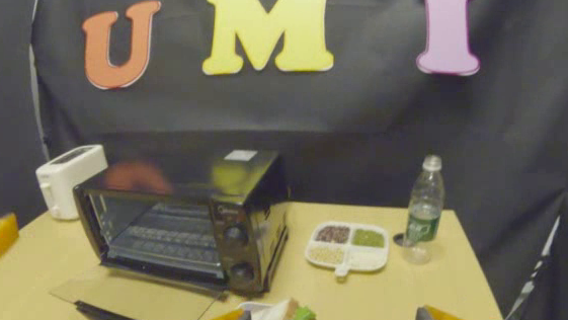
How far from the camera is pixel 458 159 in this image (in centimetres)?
75.7

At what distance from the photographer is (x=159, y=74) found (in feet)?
2.855

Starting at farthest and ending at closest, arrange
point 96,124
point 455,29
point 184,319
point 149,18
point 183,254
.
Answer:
1. point 96,124
2. point 149,18
3. point 455,29
4. point 183,254
5. point 184,319

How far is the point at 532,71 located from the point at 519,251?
2.063ft

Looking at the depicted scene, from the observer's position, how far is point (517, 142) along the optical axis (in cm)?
70.0

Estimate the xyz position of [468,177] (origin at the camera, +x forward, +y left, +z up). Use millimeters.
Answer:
(763, -487, -46)

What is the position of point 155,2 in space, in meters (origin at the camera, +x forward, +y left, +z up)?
(0.800, 0.395, 0.532)

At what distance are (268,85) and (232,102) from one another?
0.366 feet

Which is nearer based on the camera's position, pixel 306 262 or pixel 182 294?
pixel 182 294

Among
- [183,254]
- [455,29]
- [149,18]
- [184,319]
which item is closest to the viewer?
[184,319]

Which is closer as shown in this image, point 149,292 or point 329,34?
point 149,292

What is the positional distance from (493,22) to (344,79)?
1.424 feet

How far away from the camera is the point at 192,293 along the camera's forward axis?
0.499 meters

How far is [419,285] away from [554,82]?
2.311ft

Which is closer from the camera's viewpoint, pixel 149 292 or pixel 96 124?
pixel 149 292

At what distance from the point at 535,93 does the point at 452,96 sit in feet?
0.809

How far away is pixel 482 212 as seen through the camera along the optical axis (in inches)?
30.62

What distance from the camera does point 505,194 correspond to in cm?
74.8

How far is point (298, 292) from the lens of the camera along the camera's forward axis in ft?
1.658

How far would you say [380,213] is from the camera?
0.743 meters

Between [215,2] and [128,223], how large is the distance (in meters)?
0.664

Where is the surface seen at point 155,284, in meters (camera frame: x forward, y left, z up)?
(0.518, 0.242, -0.246)

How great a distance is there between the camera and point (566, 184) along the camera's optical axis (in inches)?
26.83
